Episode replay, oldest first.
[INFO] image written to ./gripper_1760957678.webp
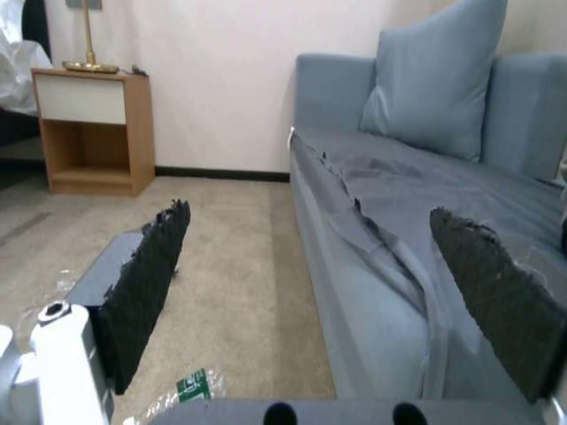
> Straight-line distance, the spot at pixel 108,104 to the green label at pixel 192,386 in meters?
~1.198 m
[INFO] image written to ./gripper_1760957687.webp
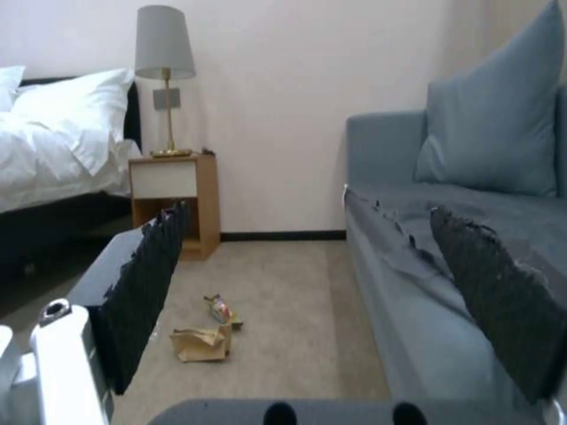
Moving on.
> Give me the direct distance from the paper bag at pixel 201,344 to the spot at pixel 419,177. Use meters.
I'd say 1.236 m.
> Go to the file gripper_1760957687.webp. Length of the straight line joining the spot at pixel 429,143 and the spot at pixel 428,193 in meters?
About 0.539 m.
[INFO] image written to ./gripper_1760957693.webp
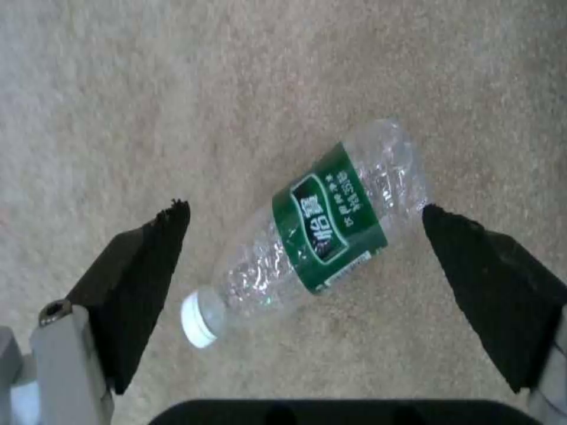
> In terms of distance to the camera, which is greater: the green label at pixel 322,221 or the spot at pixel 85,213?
The spot at pixel 85,213 sits farther back.
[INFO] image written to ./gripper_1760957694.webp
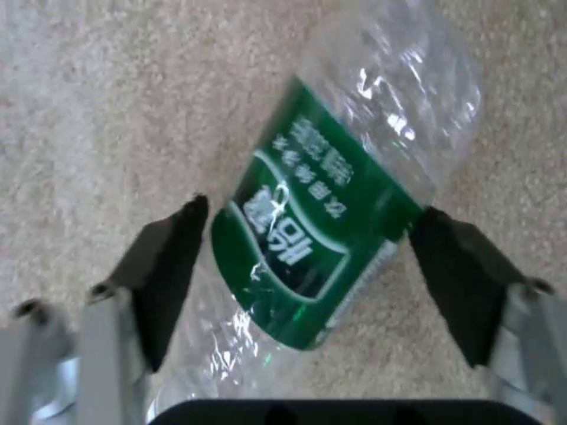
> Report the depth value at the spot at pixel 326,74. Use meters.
It's 0.095 m away.
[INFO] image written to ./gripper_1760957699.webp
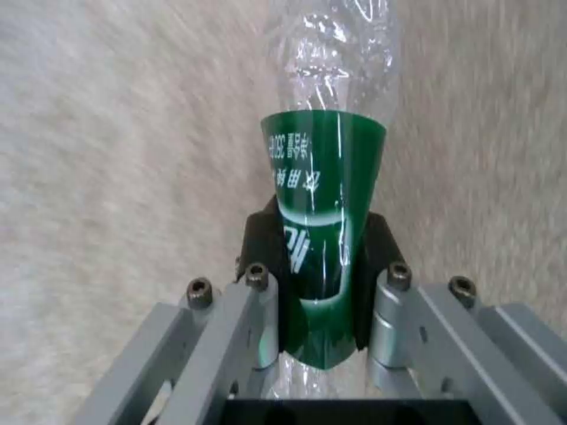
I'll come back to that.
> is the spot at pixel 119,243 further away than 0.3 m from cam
no
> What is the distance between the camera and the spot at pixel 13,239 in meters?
I'd say 0.215 m.
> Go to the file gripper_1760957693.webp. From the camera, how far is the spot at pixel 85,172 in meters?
0.257 m or so.
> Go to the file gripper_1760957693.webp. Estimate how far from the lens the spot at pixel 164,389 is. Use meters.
0.262 m, roughly.
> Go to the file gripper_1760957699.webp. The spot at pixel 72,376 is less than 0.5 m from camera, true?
yes
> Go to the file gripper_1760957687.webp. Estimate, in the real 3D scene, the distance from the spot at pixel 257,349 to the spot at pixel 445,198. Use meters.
They're about 0.707 m apart.
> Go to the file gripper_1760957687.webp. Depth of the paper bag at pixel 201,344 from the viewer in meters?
The camera is 0.860 m from the paper bag at pixel 201,344.
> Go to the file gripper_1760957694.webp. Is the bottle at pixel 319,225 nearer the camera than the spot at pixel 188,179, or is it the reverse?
The bottle at pixel 319,225 is in front.
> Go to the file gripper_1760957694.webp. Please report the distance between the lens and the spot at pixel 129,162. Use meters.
Estimated at 0.172 m.
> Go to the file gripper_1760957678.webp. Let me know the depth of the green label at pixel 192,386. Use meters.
0.542 m or so.
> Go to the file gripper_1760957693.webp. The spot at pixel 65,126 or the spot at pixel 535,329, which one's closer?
The spot at pixel 535,329 sits closer.
